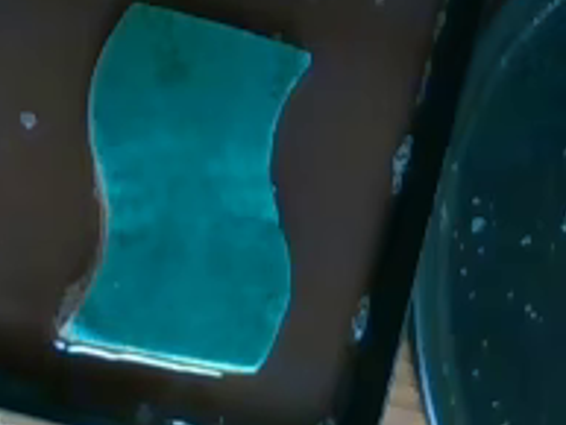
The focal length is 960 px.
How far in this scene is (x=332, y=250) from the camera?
14.16 inches

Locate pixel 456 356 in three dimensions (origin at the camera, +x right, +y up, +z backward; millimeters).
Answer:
(66, -54, -363)

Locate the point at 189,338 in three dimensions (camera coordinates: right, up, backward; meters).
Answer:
(-0.031, -0.042, -0.325)

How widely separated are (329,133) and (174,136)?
64mm

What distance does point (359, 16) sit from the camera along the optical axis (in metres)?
0.367

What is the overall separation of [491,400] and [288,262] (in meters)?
0.094

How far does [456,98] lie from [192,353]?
135mm

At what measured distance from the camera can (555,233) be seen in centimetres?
37.7

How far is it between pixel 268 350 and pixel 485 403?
92 mm

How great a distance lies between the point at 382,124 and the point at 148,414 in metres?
0.137

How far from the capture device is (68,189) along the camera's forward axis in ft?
1.114

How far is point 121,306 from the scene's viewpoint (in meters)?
0.322

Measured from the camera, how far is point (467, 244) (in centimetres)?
36.6

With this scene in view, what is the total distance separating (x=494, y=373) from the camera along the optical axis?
36.6cm

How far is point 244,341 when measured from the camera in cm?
32.9

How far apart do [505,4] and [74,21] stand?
168 mm

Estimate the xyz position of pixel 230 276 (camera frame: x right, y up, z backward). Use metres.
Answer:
(-0.018, -0.022, -0.331)

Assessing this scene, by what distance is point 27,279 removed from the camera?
1.098ft
